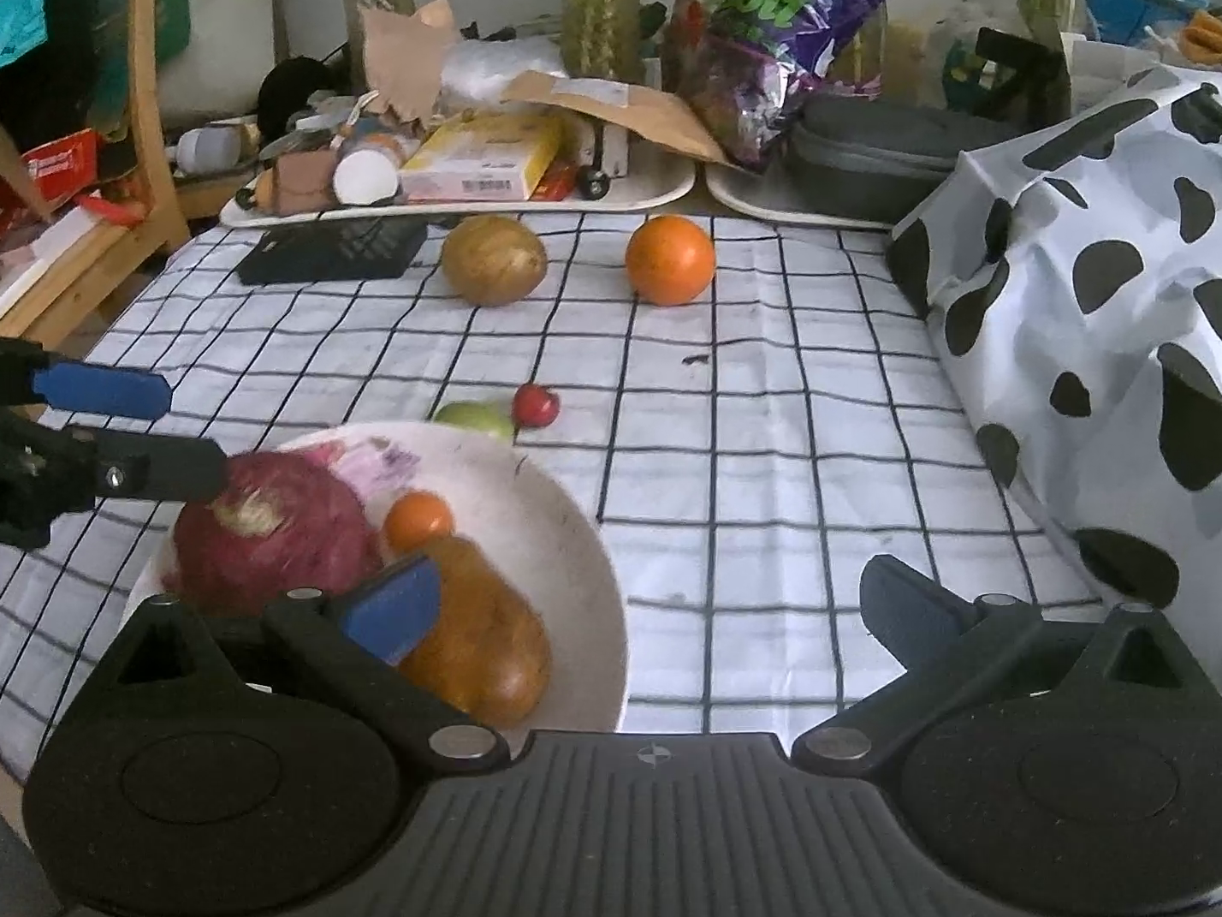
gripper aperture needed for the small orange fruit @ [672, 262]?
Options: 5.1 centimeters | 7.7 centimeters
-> 5.1 centimeters
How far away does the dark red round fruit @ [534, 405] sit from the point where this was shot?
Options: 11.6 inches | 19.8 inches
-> 11.6 inches
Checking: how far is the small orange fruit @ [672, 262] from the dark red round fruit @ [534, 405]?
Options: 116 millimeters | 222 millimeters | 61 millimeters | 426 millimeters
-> 116 millimeters
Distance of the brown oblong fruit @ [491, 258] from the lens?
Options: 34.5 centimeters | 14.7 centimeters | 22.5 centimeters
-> 34.5 centimeters
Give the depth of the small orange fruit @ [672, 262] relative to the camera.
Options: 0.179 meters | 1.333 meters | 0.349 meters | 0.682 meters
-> 0.349 meters
